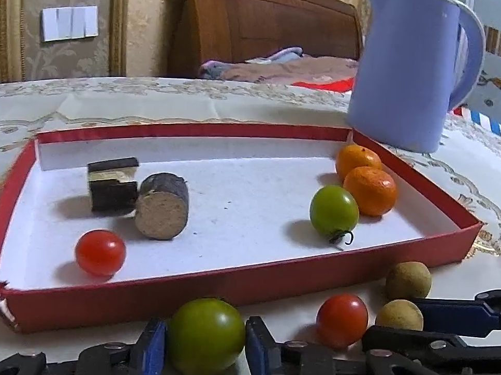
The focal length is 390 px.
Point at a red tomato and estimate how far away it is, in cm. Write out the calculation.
Position in the image: (100, 251)
Opposite edges: (75, 253), (126, 253)
Size in the image = 126 - 75 = 51 px
Real size ~ 2.7 cm
Distance from the camera = focal length * real size / size in the image = 390 * 2.7 / 51 = 20.6 cm
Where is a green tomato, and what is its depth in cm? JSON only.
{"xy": [207, 332], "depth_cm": 14.0}
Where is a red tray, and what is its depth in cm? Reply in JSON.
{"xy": [247, 246], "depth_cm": 24.4}
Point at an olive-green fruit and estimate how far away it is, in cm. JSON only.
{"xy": [408, 279], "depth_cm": 19.6}
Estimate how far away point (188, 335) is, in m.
0.141
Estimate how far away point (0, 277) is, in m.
0.172
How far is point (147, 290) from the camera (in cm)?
16.6
